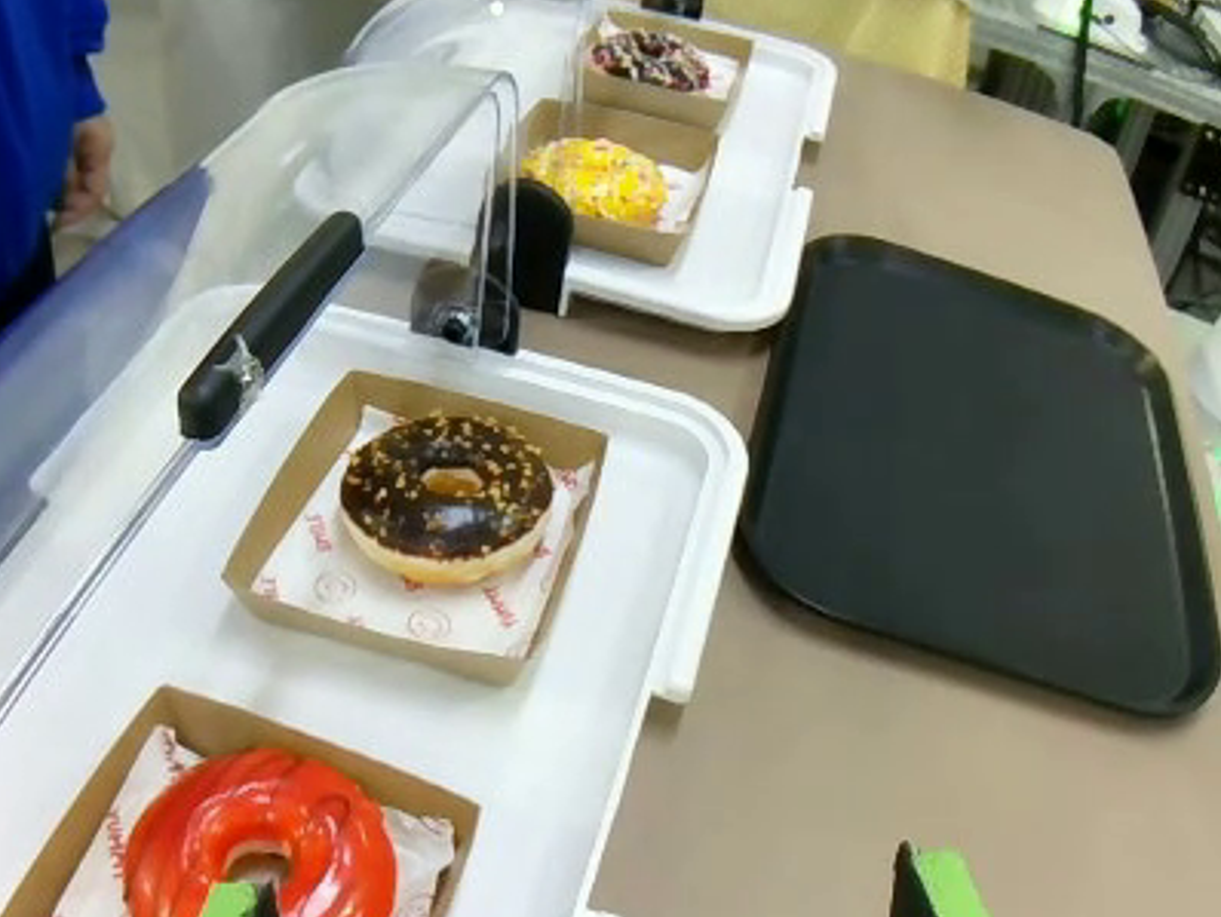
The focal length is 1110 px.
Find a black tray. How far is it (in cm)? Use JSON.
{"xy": [970, 486], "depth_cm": 56.4}
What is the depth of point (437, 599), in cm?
47.4
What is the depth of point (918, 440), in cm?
58.4
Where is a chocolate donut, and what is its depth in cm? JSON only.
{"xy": [446, 501], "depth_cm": 48.4}
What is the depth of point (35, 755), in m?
0.41
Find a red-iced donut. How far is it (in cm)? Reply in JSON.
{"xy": [274, 801], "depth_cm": 36.4}
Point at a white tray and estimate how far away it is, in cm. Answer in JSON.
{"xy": [535, 752], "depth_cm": 43.2}
